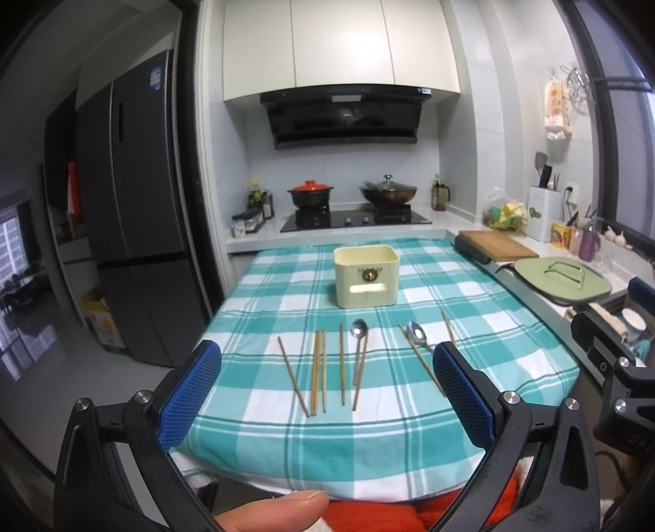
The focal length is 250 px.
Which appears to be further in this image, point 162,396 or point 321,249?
point 321,249

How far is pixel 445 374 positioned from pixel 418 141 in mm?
1697

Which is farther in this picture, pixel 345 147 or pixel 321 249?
pixel 345 147

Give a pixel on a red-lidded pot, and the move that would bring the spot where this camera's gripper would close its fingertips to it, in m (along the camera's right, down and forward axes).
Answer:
[310,195], offset (-0.076, -0.420, 1.126)

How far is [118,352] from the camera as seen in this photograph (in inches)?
57.51

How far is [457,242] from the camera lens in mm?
935

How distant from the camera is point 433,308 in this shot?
0.606 m

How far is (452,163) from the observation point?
1.279 meters

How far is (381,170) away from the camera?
151.5 cm

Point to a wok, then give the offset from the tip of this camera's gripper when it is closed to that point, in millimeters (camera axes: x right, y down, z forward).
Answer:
(388,192), offset (313, -423, 1059)

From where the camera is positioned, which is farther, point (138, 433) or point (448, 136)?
point (448, 136)

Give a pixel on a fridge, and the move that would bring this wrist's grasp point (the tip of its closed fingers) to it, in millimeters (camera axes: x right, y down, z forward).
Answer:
[131, 205], offset (-983, -369, 843)

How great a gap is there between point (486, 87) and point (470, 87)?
105 mm

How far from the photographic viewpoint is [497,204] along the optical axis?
0.993m

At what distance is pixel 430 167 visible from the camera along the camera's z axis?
4.885 ft

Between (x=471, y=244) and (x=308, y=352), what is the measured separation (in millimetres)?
728

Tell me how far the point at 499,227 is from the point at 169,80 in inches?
66.63

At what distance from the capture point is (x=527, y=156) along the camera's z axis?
82.6 cm

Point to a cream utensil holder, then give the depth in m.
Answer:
(365, 275), 0.605 m

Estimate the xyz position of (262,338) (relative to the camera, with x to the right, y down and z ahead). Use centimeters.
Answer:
(-14.4, 15.5, 55.3)

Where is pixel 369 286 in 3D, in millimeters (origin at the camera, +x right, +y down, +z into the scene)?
(108, 39, 618)

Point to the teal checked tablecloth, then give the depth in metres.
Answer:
(266, 442), 0.306 metres
